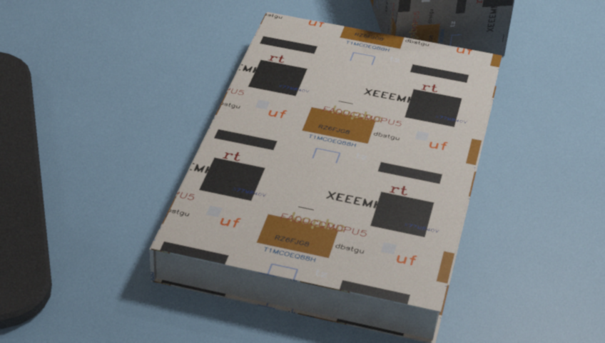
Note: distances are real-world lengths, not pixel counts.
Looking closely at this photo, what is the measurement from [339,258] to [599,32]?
0.972ft

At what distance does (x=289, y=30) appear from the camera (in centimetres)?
79.7

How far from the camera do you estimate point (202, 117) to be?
0.769 metres

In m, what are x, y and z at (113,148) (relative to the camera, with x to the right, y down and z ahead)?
(-0.107, -0.013, 0.745)

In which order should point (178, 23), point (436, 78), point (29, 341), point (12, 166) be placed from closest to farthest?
point (29, 341) → point (12, 166) → point (436, 78) → point (178, 23)

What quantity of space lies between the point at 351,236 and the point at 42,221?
162 millimetres

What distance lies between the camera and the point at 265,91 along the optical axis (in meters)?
0.751

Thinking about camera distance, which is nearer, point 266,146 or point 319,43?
point 266,146

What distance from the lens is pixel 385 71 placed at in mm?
771

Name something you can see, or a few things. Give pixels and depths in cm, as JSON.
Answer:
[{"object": "book", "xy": [334, 178], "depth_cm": 69.8}]

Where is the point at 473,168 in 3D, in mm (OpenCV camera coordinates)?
(92, -1, 709)

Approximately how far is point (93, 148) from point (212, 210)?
0.346 ft

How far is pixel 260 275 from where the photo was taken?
25.52 inches

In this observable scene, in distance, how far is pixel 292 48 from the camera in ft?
2.570

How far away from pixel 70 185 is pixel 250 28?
180 mm

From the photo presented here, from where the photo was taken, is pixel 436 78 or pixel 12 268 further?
pixel 436 78

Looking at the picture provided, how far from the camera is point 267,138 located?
0.720 meters

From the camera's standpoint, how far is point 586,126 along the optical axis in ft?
2.556
